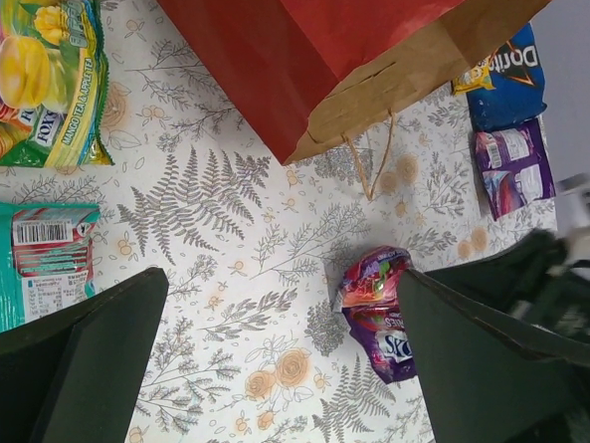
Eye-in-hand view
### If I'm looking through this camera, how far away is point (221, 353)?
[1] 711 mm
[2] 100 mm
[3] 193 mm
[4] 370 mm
4

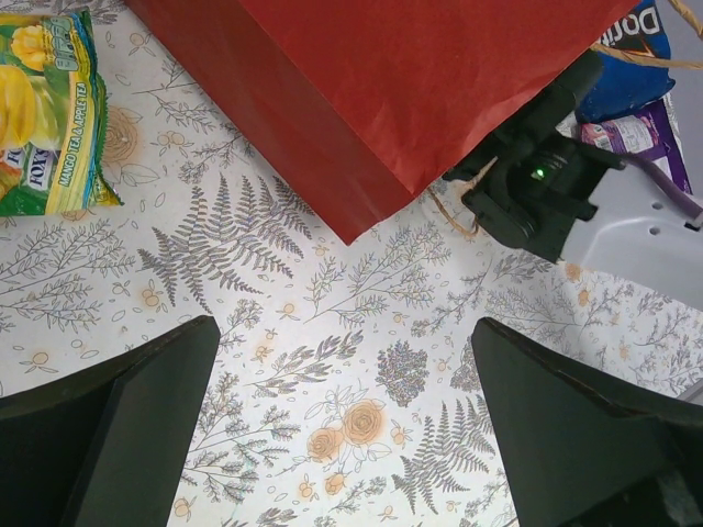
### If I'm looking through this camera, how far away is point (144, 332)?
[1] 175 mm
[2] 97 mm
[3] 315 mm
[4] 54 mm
3

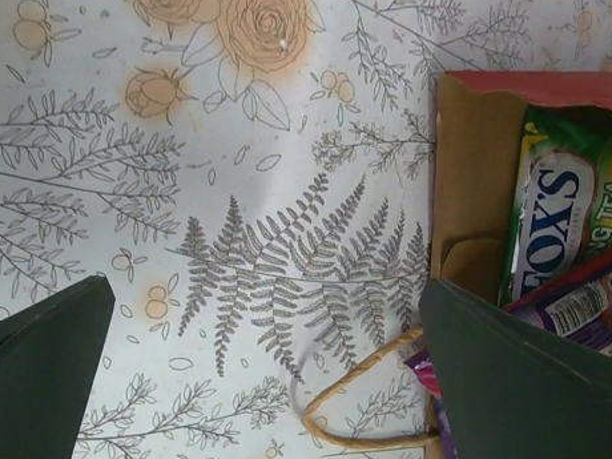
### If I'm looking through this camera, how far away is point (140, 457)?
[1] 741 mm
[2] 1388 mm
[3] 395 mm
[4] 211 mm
4

